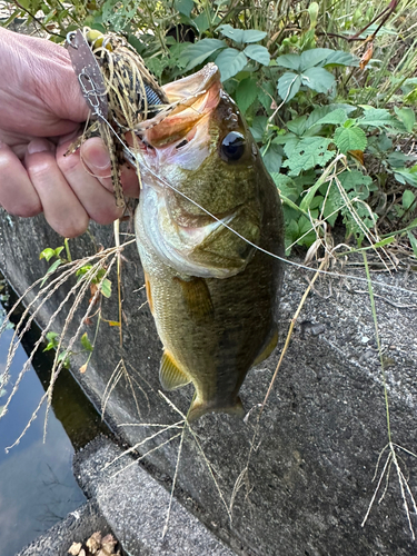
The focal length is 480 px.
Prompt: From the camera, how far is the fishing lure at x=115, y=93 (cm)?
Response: 24.8 centimetres

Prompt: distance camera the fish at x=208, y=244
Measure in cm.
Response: 27.2 centimetres

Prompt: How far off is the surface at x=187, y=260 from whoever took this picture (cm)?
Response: 27.7 centimetres

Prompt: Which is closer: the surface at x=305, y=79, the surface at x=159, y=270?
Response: the surface at x=159, y=270

